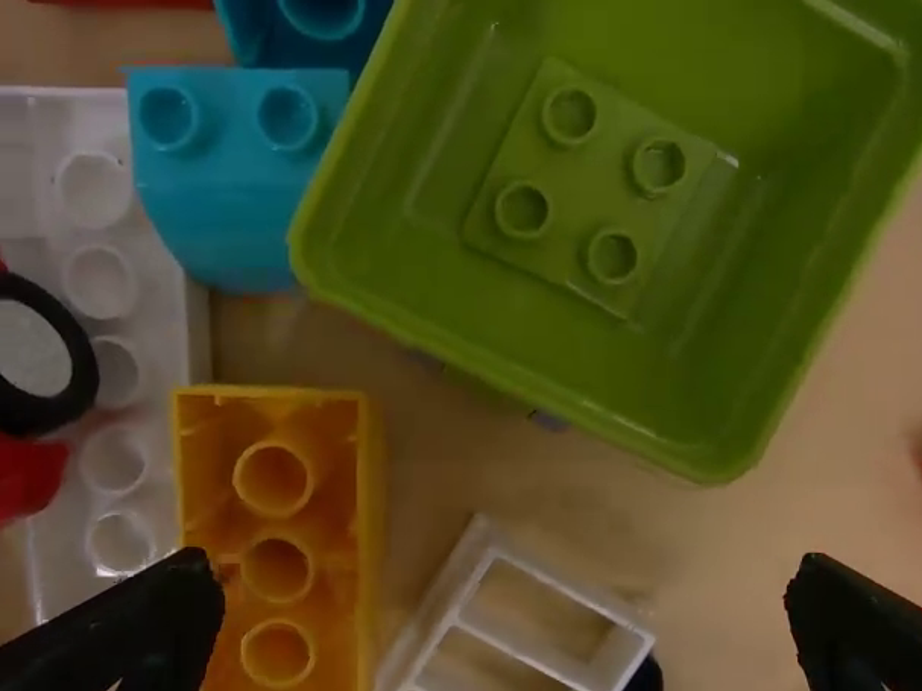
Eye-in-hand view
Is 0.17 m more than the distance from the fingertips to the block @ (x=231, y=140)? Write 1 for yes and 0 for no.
1
